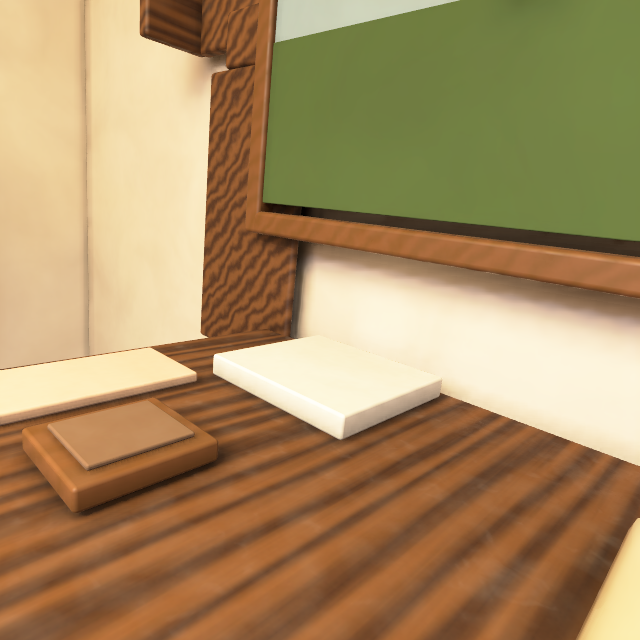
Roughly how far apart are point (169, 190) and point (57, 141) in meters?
0.668

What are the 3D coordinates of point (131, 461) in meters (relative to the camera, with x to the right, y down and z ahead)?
(-0.191, 0.144, 0.478)

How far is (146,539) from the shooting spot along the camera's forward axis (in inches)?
16.53

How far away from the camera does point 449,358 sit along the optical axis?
88.5cm

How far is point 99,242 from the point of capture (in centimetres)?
188.8

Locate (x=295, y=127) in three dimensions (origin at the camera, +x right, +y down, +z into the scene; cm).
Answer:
(-5.1, -39.9, 97.7)

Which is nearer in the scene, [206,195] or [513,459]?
[513,459]

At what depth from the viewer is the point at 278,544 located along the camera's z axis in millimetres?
430

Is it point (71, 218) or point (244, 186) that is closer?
point (244, 186)

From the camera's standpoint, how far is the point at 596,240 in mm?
701

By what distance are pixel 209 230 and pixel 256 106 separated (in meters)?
0.368

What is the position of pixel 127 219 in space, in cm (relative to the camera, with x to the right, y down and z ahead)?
(-69.7, -36.4, 170.5)

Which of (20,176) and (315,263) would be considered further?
(20,176)

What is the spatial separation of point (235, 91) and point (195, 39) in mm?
211

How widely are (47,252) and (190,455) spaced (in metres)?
1.694

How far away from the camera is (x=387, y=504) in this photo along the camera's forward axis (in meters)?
0.507

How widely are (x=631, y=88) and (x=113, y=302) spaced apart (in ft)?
5.784

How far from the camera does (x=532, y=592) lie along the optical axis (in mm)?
405

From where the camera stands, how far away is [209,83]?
1.297 m

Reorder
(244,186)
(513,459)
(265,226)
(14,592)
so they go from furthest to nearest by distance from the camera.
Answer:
(244,186) > (265,226) > (513,459) > (14,592)

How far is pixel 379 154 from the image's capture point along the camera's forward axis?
33.24 inches

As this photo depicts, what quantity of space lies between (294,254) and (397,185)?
32.7 centimetres

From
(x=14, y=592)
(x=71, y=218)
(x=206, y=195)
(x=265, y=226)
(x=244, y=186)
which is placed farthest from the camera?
(x=71, y=218)
